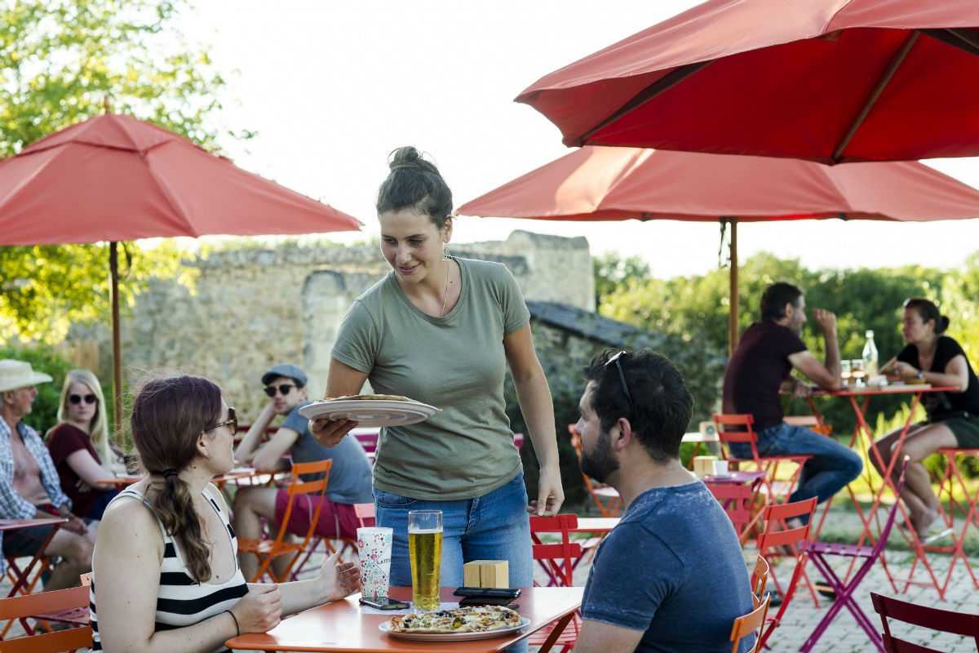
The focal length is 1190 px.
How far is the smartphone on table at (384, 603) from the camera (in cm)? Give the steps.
Edges: (359, 603), (410, 603)
Actual size ~ 12.3 cm
Apparent size = 410 - 359 = 51 px
Depth = focal length * actual size / apparent size = 1190 * 12.3 / 51 = 287.0 cm
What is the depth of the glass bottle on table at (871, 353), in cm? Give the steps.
Edges: (870, 329), (870, 377)
Actual size ~ 32.0 cm
Apparent size = 377 - 329 = 48 px
Depth = focal length * actual size / apparent size = 1190 * 32.0 / 48 = 793.3 cm
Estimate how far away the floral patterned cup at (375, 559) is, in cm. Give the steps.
Edges: (375, 526), (374, 600)
Actual size ~ 18.0 cm
Apparent size = sqrt((375 - 374)**2 + (600 - 526)**2) = 74 px
Depth = focal length * actual size / apparent size = 1190 * 18.0 / 74 = 289.5 cm
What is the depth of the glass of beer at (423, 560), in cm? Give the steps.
Edges: (425, 509), (425, 612)
Actual size ~ 23.8 cm
Apparent size = 612 - 509 = 103 px
Depth = focal length * actual size / apparent size = 1190 * 23.8 / 103 = 275.0 cm
